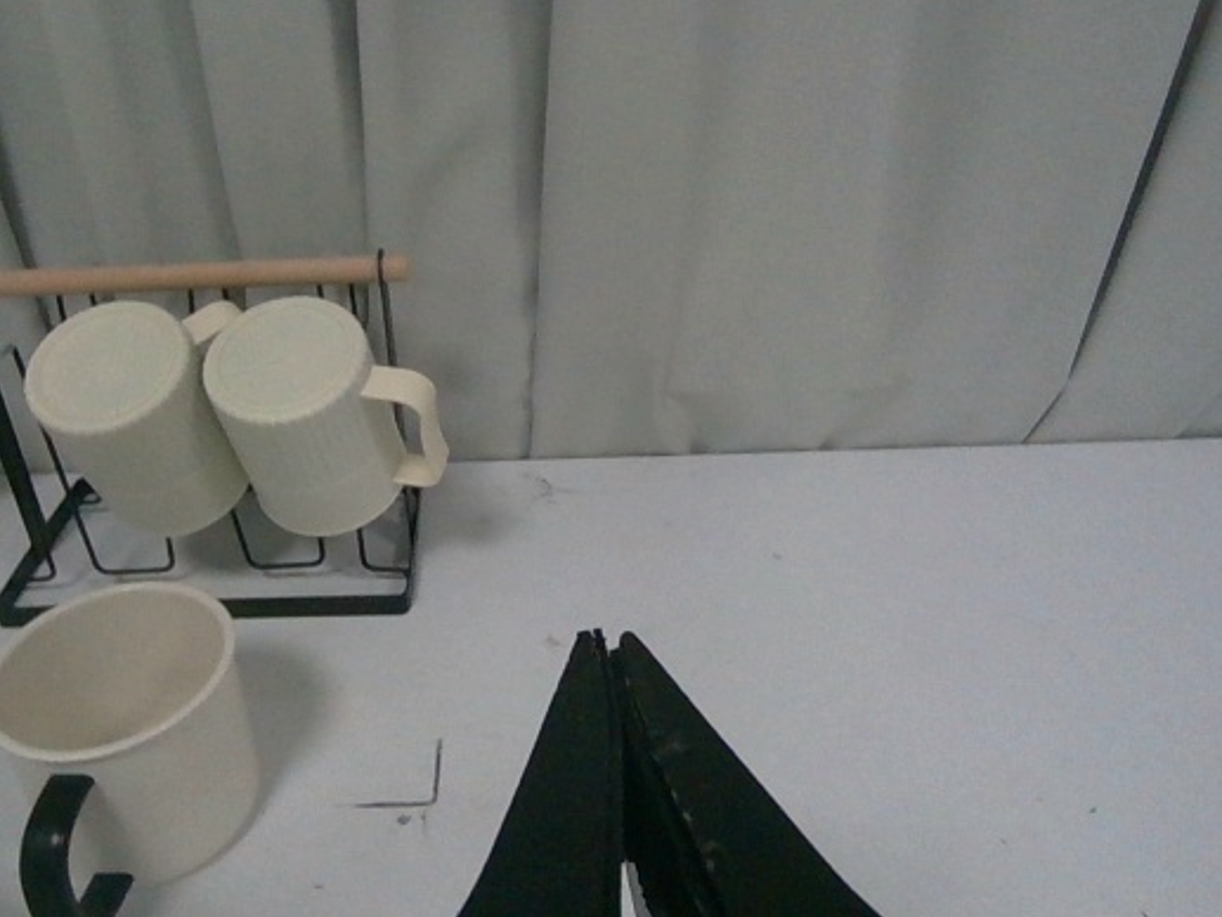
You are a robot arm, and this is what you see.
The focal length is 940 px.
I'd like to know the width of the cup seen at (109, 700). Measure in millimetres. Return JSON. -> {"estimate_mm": 82}
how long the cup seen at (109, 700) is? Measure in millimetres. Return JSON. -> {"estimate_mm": 116}
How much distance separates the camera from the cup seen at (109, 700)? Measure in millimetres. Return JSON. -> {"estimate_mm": 408}
